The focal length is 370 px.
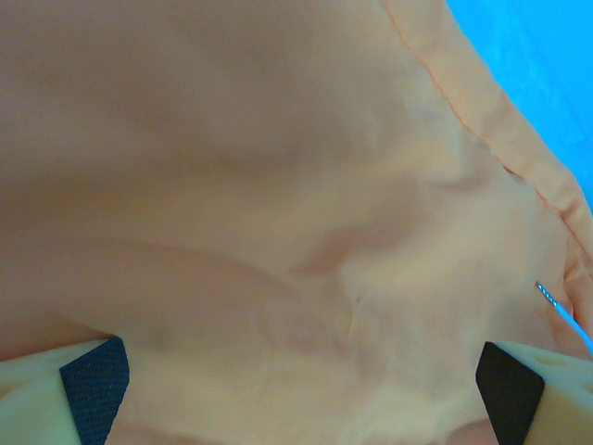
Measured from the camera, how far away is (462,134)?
0.21m

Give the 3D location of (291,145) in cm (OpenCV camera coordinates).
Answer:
(-0.2, -2.9, 13.5)

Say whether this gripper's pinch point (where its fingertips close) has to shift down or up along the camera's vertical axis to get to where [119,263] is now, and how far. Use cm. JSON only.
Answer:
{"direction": "up", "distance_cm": 1.8}

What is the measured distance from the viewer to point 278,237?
13.1 cm

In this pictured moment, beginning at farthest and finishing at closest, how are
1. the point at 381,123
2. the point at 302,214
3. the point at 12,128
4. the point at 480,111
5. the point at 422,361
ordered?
the point at 480,111, the point at 422,361, the point at 381,123, the point at 302,214, the point at 12,128

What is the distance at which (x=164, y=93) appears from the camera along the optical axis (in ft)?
0.35

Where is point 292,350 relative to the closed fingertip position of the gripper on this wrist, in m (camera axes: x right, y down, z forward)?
(-0.003, 0.017, 0.036)

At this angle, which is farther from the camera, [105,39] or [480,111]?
[480,111]

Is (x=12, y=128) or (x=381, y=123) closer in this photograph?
(x=12, y=128)

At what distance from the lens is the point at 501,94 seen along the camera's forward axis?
8.71 inches

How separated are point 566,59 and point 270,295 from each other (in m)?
0.31

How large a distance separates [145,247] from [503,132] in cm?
22.8

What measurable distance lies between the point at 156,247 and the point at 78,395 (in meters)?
0.04

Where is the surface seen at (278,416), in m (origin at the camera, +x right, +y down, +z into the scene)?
(-0.006, 0.069, 0.128)

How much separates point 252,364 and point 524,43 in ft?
0.96

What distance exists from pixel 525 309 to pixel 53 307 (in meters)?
0.30

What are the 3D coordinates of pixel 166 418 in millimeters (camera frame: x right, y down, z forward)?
(-38, 57, 105)

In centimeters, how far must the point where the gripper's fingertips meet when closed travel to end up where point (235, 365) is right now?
3.4

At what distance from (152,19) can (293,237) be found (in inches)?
3.21

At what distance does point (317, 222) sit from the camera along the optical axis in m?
0.14

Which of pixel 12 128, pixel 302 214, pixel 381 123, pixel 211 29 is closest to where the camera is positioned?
pixel 12 128

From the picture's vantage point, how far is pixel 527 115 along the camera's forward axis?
0.886 feet

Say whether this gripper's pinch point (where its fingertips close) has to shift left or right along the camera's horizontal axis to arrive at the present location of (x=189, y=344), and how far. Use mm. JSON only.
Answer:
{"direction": "left", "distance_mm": 33}

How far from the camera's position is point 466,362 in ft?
0.70

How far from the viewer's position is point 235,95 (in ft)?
0.40

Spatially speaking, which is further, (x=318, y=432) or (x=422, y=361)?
(x=422, y=361)

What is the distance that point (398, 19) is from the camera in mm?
174
